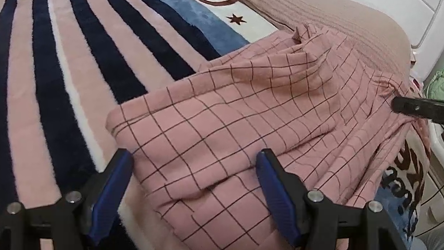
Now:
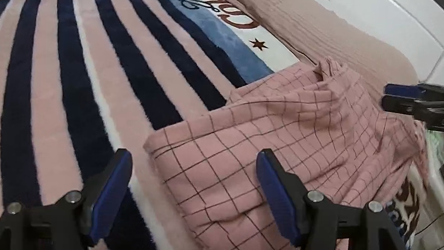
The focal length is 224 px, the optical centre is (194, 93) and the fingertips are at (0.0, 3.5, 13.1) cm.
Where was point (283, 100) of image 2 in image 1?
[250, 65]
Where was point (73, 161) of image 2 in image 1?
[45, 150]
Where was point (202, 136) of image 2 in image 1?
[160, 110]
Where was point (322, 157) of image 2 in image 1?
[300, 125]
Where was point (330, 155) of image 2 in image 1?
[311, 122]
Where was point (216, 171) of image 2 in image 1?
[174, 145]
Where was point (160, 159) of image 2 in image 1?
[119, 136]
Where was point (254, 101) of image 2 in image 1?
[217, 69]
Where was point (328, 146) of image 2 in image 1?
[310, 113]
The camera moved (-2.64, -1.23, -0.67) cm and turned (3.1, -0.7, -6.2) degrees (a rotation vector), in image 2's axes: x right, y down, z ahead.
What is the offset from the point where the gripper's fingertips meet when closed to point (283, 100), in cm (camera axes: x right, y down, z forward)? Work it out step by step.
In image 1: (250, 65)
Lens distortion: too large to triangulate
Depth by eye ~ 16.2 cm
Right of the camera ~ 6.8 cm
Down from the camera ~ 0.5 cm
From the fingertips = (right, down, depth) - fingertips = (6.8, 0.5, 16.2) - (0.0, 3.5, 13.1) = (6.8, -3.0, 3.1) cm
Between the fingers? no
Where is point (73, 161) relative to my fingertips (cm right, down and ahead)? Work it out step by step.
In image 1: (45, 150)
Lens distortion: too large to triangulate
Depth by eye ~ 14.7 cm
Right of the camera ~ -9.2 cm
Down from the camera ~ 5.2 cm
From the fingertips = (right, down, depth) - fingertips = (-9.2, 5.2, 14.7) - (0.0, 3.5, 13.1) = (-9.2, 1.7, 1.6) cm
Between the fingers? no
